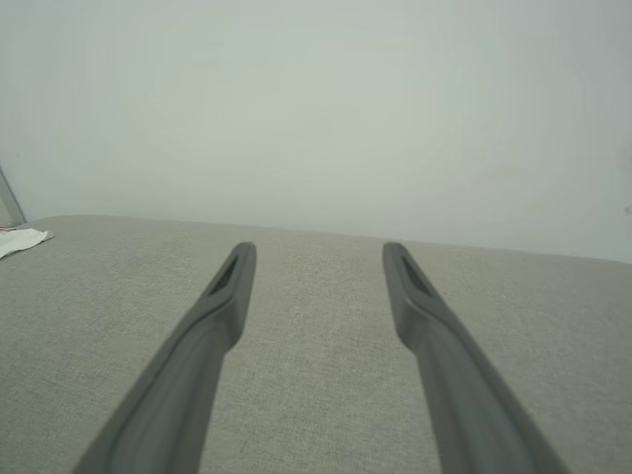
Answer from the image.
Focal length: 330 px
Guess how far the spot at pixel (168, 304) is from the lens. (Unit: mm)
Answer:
351 mm
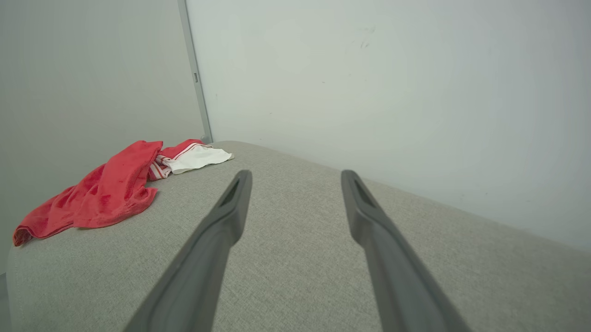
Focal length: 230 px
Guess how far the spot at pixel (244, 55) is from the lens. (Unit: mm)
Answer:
761 mm
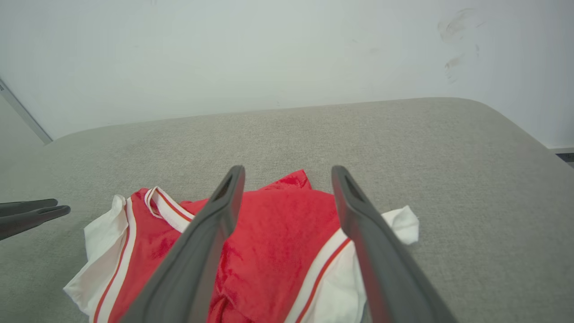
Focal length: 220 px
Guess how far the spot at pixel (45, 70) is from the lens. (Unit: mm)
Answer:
682 mm
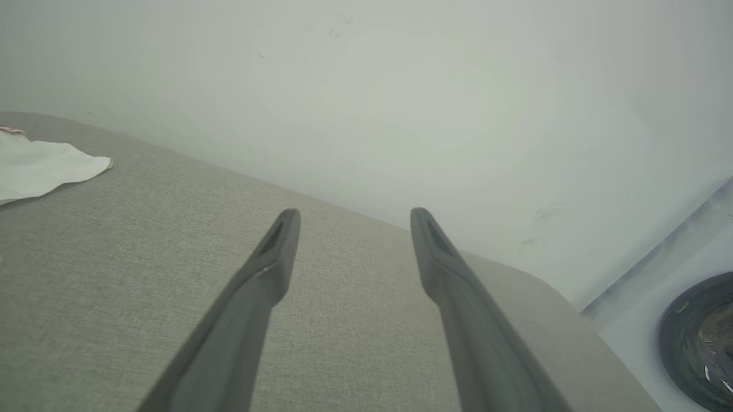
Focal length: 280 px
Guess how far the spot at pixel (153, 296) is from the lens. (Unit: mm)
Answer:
219 mm
